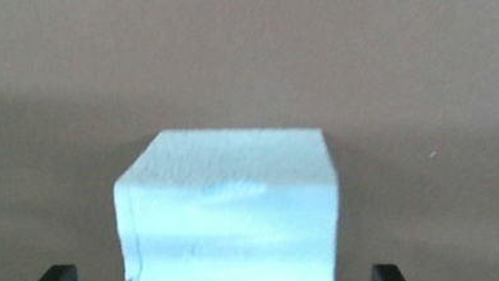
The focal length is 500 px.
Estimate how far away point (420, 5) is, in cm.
17.5
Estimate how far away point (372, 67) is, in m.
0.180
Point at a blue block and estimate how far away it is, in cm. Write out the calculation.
Position in the image: (225, 213)
Endpoints: (124, 260), (334, 260)
Apparent size = 334 − 124 = 210 px
Physical size ≈ 5.5 cm
Depth = focal length × physical size ÷ apparent size = 500 × 5.5 ÷ 210 = 13.1 cm
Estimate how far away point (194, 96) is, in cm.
18.3
